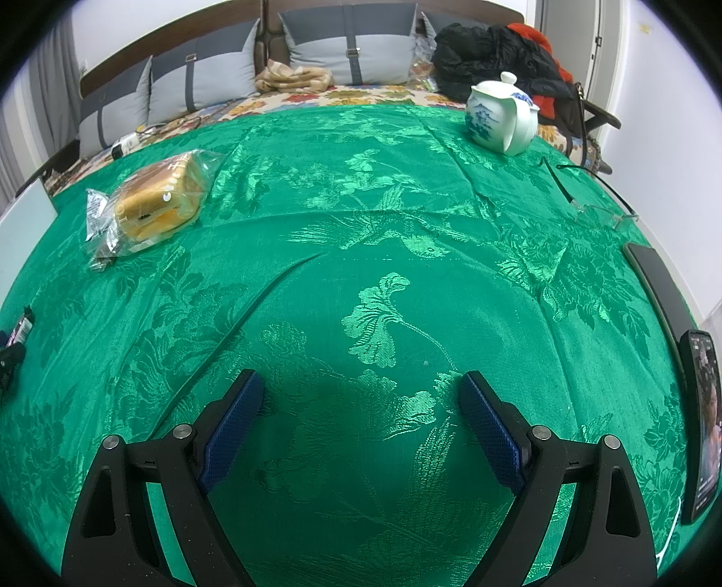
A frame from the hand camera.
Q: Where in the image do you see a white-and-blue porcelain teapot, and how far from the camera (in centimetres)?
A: (x=501, y=117), 23 cm
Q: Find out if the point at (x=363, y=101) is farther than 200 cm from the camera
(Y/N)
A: N
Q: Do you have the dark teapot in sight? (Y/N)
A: N
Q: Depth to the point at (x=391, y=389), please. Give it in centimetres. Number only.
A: 11
